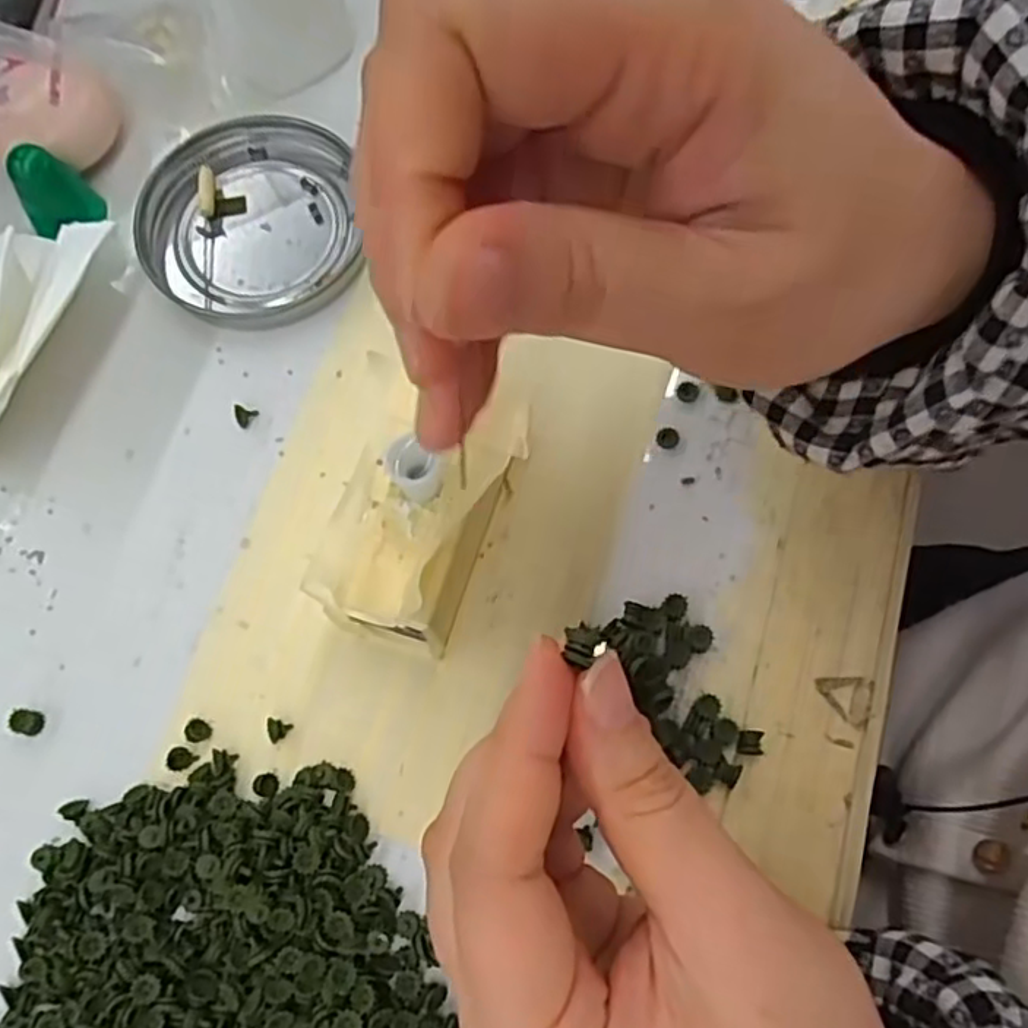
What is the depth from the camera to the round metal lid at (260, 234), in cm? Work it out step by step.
Opposite edges: (133, 233), (360, 233)
True span across the line of sight ≈ 7.8 cm
Apparent span = 360 - 133 = 227 px
Focal length ≈ 830 px
Depth = focal length · true span / apparent span = 830 · 7.8 / 227 = 28.5 cm
